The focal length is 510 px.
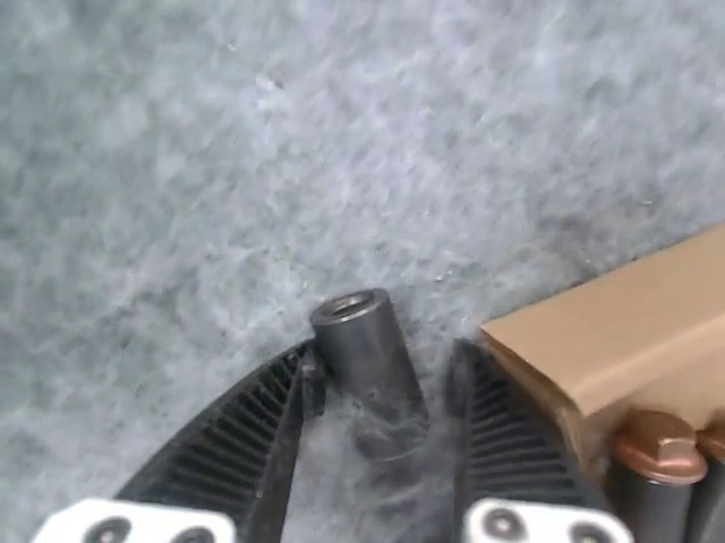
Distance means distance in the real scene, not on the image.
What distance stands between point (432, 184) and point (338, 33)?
1.52 inches

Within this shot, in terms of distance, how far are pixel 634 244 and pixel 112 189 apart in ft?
0.405

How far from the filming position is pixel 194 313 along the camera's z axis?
0.374 feet

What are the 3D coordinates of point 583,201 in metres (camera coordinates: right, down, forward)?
(0.052, -0.017, 0.126)

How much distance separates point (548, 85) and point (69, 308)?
118 mm

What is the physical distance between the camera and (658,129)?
0.126 m

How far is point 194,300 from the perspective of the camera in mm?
114

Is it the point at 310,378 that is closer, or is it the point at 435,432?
the point at 310,378

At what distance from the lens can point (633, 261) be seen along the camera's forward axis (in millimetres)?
130

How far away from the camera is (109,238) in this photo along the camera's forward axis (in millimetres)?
109

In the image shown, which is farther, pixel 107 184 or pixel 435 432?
pixel 435 432

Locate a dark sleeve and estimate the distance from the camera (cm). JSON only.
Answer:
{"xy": [357, 335], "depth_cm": 10.4}

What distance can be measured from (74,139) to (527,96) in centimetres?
9.9

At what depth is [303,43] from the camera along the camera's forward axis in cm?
10.9

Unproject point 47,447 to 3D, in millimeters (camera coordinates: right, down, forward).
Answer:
(-72, 39, 113)

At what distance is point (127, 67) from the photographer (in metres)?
0.105

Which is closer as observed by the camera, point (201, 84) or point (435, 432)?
point (201, 84)

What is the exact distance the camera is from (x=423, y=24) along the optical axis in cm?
11.2
